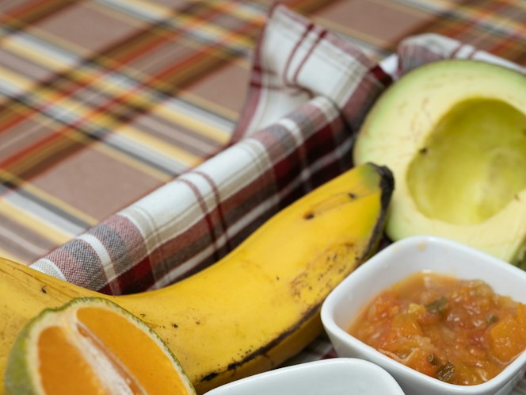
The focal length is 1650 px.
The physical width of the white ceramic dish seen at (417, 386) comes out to 7 centimeters.
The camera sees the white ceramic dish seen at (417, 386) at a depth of 56 centimeters.
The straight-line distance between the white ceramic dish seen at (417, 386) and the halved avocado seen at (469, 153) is 14 centimeters.
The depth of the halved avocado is 67 centimeters.
